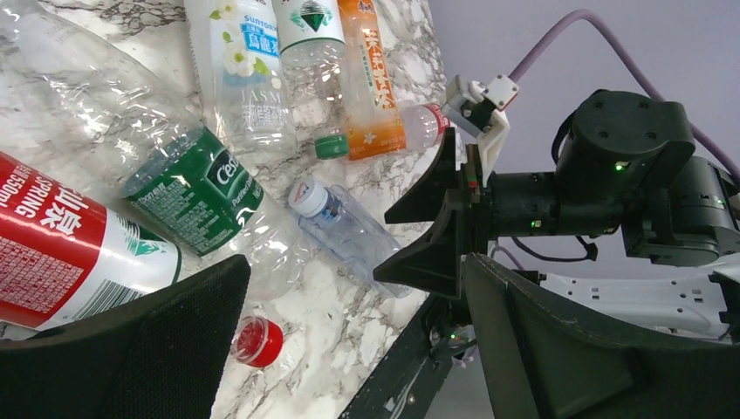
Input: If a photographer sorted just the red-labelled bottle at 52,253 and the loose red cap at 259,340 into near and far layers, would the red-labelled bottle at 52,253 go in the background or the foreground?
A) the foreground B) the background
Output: A
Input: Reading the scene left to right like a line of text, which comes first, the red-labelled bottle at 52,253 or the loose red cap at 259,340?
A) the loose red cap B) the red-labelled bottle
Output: B
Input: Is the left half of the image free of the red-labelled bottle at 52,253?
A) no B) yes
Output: A
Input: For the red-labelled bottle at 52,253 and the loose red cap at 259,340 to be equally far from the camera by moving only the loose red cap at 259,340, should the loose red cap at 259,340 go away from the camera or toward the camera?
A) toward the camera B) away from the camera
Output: A
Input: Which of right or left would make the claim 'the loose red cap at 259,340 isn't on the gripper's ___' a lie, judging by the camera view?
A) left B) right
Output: A
